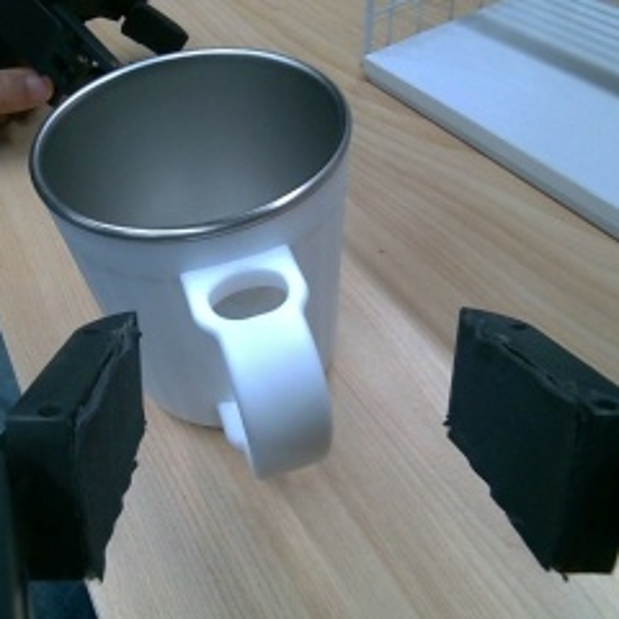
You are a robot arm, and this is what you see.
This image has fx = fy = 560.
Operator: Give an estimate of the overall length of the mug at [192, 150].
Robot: That's around 11.8cm.
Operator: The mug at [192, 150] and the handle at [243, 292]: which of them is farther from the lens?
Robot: Looks like the mug.
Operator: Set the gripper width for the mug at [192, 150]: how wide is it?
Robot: 7.5cm wide.
